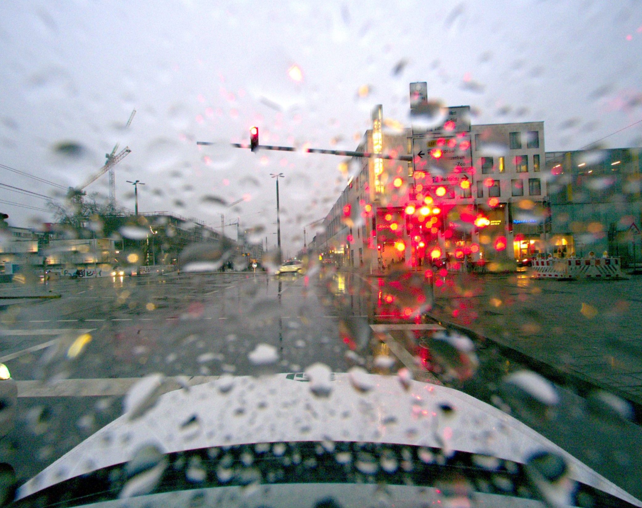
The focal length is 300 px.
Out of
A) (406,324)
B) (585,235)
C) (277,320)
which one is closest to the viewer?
(406,324)

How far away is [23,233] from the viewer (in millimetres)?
10306

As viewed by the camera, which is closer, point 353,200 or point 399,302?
point 399,302

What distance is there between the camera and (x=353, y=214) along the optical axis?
2223 inches

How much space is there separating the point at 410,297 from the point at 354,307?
4515 cm

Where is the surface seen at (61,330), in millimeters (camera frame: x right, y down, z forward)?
(-5844, 1696, 6403)

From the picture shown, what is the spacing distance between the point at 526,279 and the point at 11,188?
78.8ft

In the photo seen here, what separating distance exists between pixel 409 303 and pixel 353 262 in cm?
4686

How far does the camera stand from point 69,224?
70080mm

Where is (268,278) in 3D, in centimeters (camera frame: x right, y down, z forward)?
(-714, 324, 3946)

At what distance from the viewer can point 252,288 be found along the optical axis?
39.0 metres

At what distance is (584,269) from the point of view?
613 inches

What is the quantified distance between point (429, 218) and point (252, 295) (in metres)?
30.4

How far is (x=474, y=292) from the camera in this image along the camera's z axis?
11.9m

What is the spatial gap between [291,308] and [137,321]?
13.8ft

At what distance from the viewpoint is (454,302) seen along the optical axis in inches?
402

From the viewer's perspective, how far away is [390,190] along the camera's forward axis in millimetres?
11146

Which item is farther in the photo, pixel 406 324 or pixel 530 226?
pixel 530 226

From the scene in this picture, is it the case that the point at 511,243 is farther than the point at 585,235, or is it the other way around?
the point at 511,243

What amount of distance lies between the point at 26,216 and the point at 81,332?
7373mm

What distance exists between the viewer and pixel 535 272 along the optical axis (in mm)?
17681

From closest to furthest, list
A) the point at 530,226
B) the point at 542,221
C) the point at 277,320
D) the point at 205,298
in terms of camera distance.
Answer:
the point at 277,320
the point at 205,298
the point at 542,221
the point at 530,226

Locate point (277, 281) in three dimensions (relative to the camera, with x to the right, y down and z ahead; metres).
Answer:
(-5.02, 3.08, 34.03)
